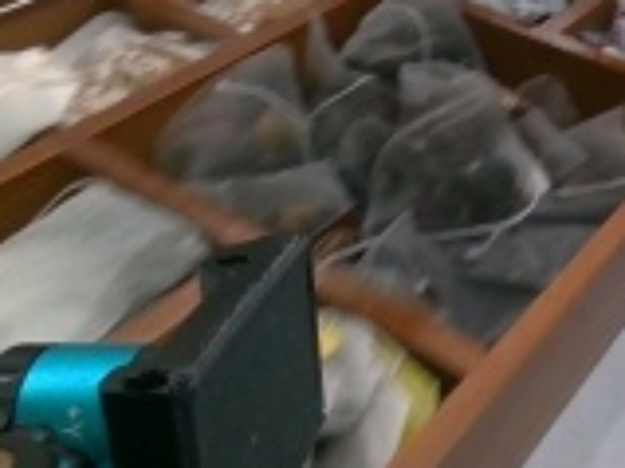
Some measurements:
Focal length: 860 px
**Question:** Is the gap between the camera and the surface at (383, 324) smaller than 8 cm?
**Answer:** No.

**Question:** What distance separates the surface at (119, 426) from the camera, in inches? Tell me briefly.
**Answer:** The distance between the lens and the surface at (119, 426) is 3.1 in.

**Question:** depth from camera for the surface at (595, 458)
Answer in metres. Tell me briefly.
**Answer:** The distance from the camera to the surface at (595, 458) is 0.206 m.

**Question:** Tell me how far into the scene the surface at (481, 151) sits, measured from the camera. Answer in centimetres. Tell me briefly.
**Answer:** Relative to the camera, the surface at (481, 151) sits at a depth of 22.2 cm.

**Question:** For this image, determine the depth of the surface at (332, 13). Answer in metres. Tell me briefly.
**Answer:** The range from the camera to the surface at (332, 13) is 0.280 m.

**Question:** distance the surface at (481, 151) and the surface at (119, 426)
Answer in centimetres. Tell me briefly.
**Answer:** As the crow flies, the surface at (481, 151) to the surface at (119, 426) is 16.1 cm.

